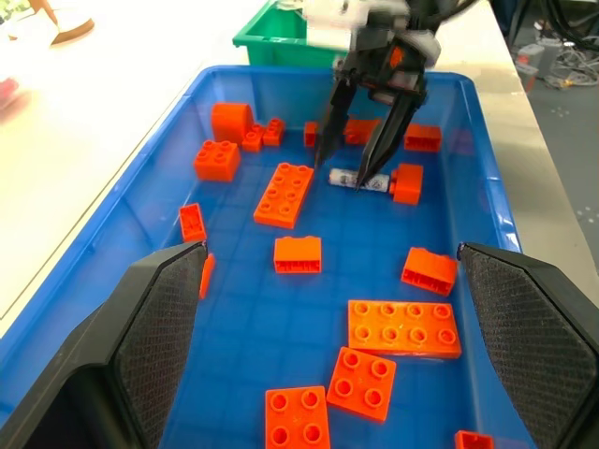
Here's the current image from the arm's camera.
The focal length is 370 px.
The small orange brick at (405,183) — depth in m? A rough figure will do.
Relative to the camera, the small orange brick at (405,183) sits at a depth of 0.28m.
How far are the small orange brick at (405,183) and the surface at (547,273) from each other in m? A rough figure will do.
The 3D distance between the small orange brick at (405,183) and the surface at (547,273) comes to 0.21m.
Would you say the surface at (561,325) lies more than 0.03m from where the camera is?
Yes
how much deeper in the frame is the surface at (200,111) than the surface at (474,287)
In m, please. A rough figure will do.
Taking the surface at (474,287) as the reference, the surface at (200,111) is farther away by 0.22m.
